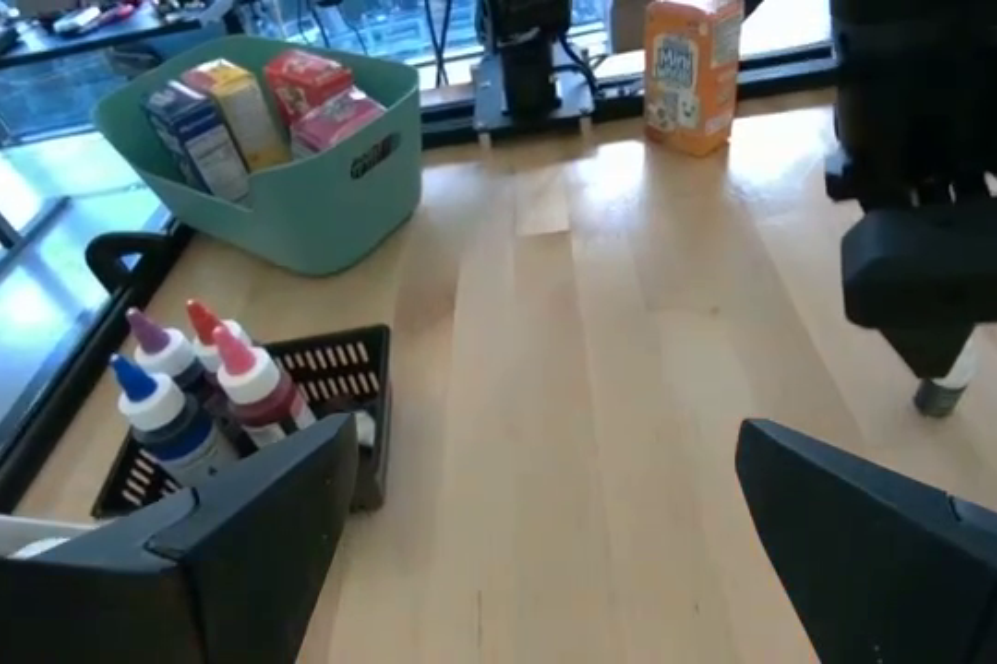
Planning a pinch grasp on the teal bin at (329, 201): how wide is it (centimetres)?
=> 29.4 centimetres.
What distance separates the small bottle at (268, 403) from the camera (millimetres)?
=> 305 millimetres.
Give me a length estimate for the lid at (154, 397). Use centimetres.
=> 4.2 centimetres.
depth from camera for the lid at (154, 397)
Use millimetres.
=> 298 millimetres.
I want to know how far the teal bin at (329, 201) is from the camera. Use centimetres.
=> 46.1 centimetres.
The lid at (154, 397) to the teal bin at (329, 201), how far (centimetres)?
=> 21.6 centimetres.
